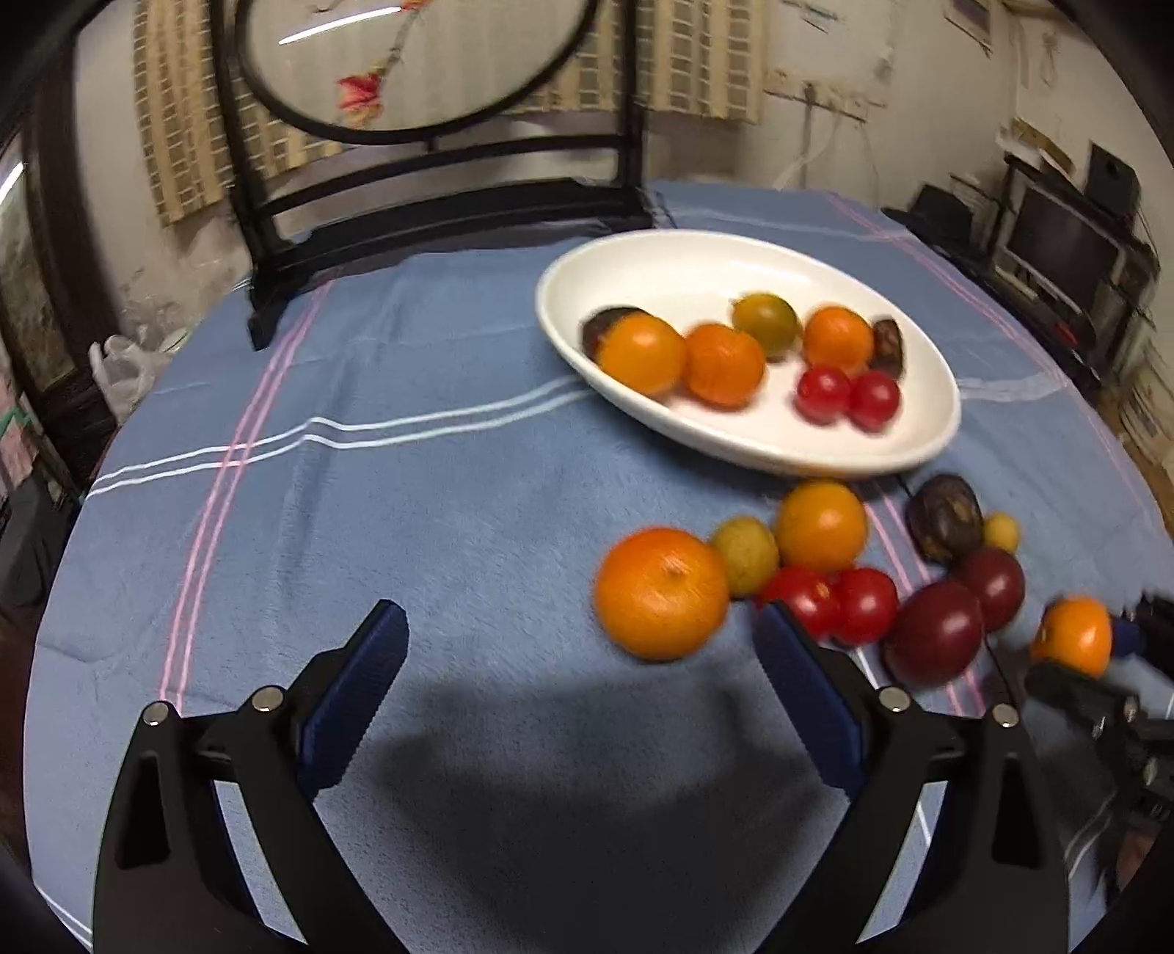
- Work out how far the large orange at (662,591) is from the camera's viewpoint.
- 13 centimetres
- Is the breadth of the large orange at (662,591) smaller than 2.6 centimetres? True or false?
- false
